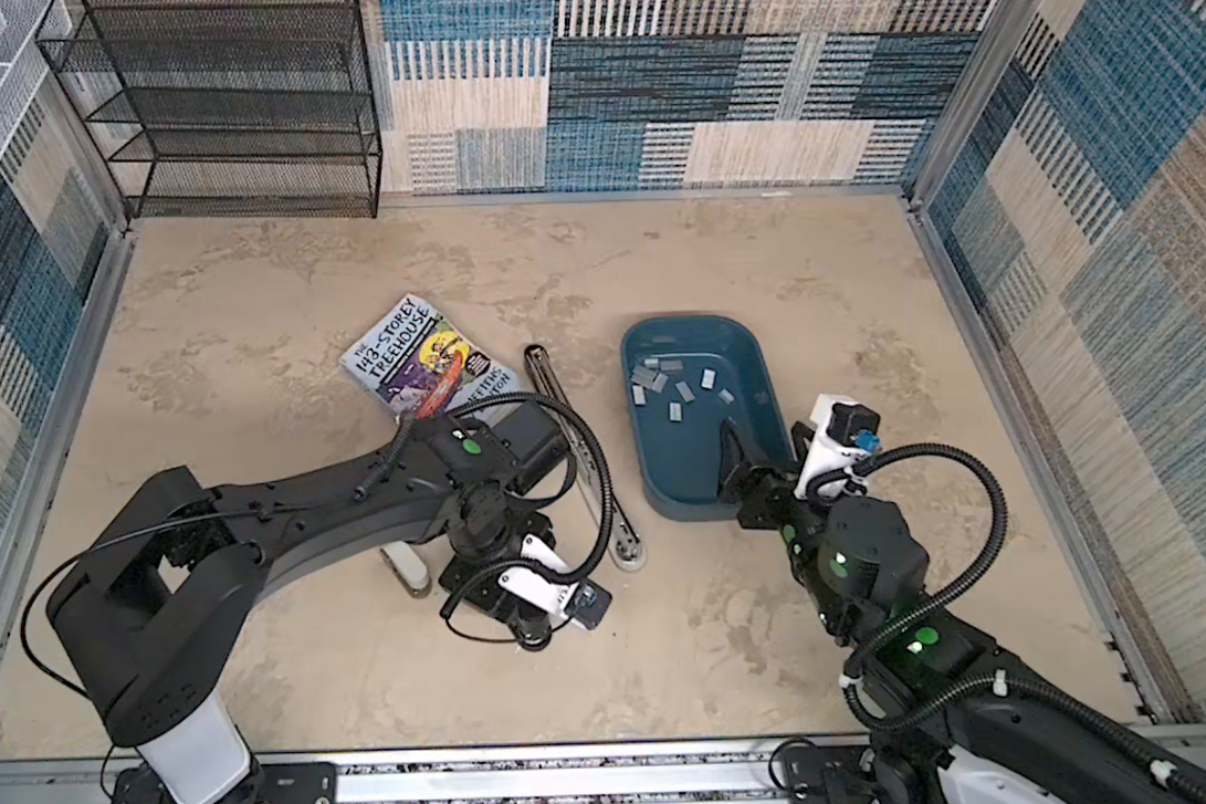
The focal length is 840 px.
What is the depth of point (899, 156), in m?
1.23
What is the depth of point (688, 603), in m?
0.86
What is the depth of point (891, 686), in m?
0.62
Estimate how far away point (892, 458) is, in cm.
67.3
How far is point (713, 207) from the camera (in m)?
1.23
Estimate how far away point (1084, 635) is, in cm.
84.4
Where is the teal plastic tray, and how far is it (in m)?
(689, 375), 1.029 m
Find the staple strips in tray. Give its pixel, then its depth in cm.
(651, 377), 102.8 cm
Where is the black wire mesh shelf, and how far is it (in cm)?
(207, 85), 112.3 cm
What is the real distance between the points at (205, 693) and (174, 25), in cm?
82.0
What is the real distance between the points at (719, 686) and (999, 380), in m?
0.58
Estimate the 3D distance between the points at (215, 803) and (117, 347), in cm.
61.8
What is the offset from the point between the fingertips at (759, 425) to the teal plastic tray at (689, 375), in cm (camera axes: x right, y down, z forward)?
-2.1, -2.6, 20.5
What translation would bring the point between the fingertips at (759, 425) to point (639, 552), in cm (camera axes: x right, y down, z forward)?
-10.7, 14.6, 6.4
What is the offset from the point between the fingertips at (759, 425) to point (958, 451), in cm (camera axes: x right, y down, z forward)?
9.5, -1.1, -18.0
